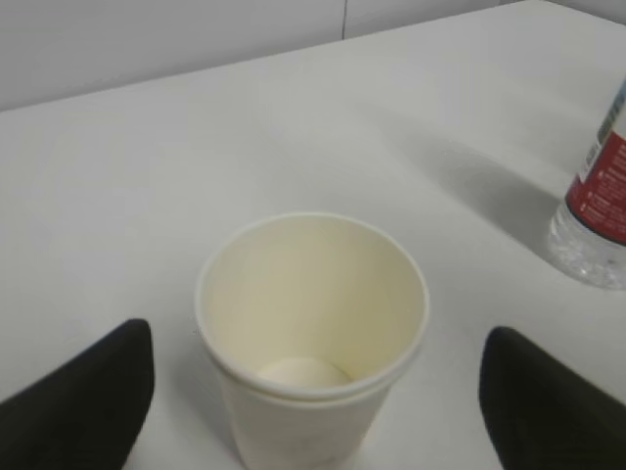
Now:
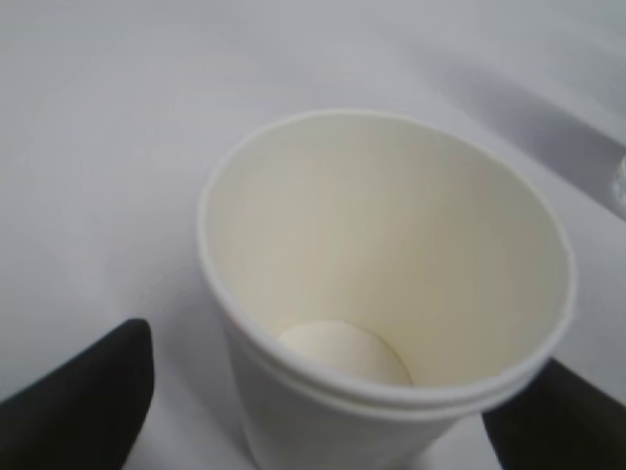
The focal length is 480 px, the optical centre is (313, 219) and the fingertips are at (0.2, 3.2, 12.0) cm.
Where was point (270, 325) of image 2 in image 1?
[250, 359]
